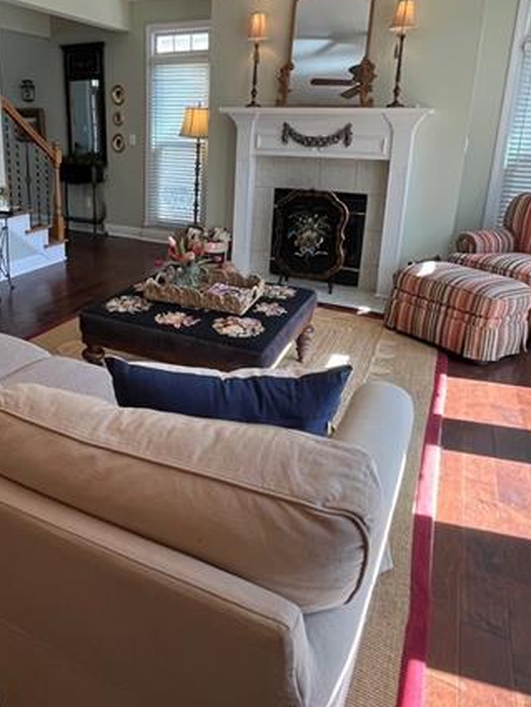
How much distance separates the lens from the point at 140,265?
4922 millimetres

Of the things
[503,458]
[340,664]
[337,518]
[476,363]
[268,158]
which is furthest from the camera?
[268,158]

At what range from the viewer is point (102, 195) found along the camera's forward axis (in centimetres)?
600

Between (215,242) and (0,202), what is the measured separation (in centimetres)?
239

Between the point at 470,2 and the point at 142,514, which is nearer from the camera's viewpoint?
the point at 142,514

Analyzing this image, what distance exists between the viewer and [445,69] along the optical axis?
12.5ft

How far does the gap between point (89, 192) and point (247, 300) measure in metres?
4.47

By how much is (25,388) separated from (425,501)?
1713 millimetres

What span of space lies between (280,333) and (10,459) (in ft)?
5.26

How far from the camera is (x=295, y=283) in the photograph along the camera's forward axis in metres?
4.72

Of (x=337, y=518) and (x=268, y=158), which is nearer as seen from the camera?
(x=337, y=518)

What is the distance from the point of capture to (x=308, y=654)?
0.87m

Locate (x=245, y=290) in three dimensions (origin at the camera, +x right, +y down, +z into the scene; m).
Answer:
(-0.12, -0.35, 2.68)

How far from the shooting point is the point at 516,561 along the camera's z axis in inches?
80.9

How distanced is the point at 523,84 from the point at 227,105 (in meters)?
2.42

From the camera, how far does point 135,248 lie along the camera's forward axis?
555 centimetres

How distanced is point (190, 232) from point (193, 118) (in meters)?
2.15

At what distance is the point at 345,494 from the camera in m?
0.84

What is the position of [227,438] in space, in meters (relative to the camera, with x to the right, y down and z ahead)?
(-0.07, 0.13, 0.92)

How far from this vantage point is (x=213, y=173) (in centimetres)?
473

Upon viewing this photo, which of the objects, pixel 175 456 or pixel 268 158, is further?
pixel 268 158

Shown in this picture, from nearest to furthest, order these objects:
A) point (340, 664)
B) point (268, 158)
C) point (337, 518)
point (337, 518) < point (340, 664) < point (268, 158)

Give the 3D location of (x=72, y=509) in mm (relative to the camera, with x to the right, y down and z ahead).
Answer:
(-353, 270, 941)
